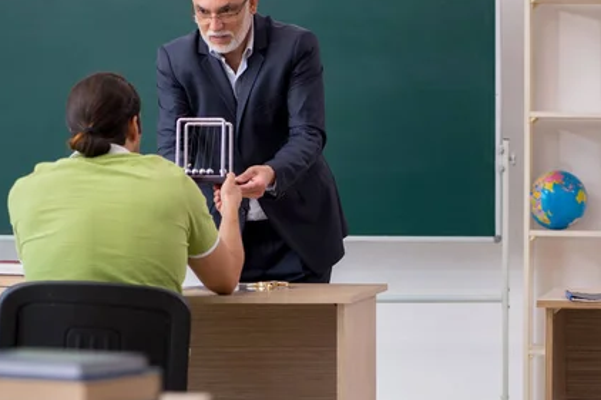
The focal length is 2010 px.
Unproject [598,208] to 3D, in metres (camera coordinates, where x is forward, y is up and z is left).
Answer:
(7.83, -0.03, -1.16)

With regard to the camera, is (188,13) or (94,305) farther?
(188,13)

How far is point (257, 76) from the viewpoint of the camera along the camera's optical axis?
516 cm

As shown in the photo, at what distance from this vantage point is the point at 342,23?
25.3ft

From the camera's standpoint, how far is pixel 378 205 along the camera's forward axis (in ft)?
25.3

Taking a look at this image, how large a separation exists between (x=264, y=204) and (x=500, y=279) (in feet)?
9.83

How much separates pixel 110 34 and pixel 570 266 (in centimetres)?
202

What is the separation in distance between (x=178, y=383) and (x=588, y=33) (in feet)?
14.4

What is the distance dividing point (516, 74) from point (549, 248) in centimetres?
70

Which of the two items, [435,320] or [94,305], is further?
[435,320]

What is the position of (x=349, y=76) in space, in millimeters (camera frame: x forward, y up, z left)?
(7722, 476, -189)

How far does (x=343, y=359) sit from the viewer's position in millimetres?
4467

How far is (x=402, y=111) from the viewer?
7685 millimetres

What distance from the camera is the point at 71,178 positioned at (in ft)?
12.9

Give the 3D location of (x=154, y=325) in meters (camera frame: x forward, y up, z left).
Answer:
(3.67, -0.23, 0.27)

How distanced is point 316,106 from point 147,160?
1.29 meters

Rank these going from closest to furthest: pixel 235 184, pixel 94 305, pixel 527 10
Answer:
pixel 94 305 → pixel 235 184 → pixel 527 10

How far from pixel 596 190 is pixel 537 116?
542mm

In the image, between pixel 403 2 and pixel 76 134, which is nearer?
pixel 76 134

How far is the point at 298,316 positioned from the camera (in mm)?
4982

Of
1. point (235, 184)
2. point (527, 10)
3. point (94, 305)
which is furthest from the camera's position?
point (527, 10)

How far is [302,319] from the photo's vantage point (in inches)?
196

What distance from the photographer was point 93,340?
3700 mm
